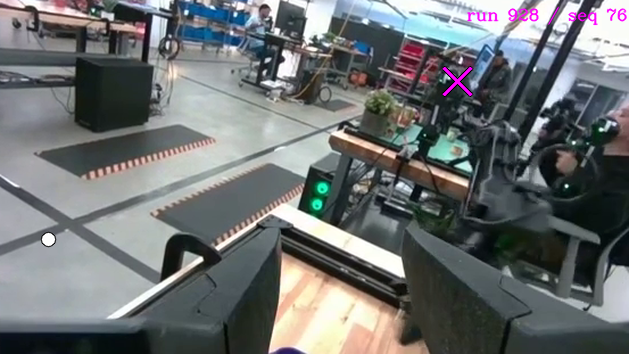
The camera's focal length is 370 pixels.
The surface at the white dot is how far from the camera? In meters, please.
1.82 m
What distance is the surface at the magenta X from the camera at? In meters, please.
1.63 m
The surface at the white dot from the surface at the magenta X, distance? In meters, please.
2.11 m
